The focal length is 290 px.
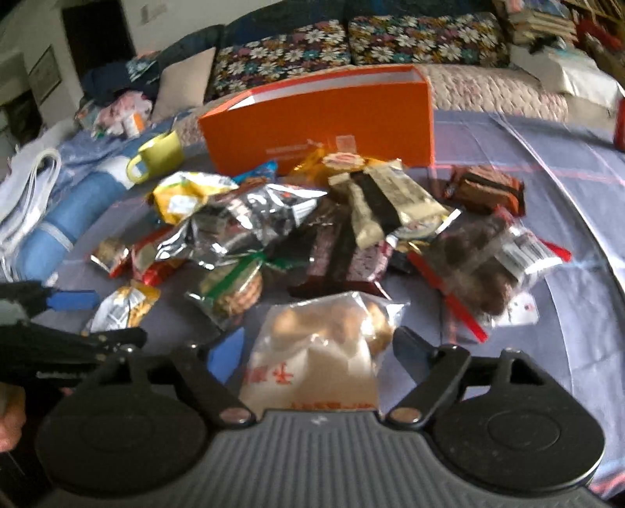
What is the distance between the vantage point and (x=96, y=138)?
1.15m

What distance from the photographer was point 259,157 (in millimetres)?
348

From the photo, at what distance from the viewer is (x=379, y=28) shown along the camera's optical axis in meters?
1.03

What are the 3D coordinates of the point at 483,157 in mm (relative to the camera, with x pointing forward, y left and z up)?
(314, -205, 129)

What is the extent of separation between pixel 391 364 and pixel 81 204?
0.99 metres

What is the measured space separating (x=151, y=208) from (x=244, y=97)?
0.782ft

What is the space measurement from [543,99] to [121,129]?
69.67 inches

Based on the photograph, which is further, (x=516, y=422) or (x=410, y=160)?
(x=410, y=160)

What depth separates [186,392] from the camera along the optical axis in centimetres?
6.5

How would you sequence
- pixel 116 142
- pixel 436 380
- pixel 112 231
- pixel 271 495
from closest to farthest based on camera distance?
1. pixel 271 495
2. pixel 436 380
3. pixel 112 231
4. pixel 116 142

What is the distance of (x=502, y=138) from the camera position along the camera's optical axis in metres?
0.35

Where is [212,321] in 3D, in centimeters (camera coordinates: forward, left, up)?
(19.9, 8.0, -4.5)

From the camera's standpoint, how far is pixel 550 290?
0.534ft

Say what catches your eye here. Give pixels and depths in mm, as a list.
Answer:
- blue checked cloth [547, 164]: 281 mm
- orange box [320, 117]: 296 mm
- plain beige pillow [183, 88]: 1275 mm

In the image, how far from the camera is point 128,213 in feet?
1.38

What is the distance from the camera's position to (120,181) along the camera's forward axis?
0.82 m

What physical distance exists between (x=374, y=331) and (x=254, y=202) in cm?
12.0

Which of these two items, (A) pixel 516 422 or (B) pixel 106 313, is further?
(B) pixel 106 313
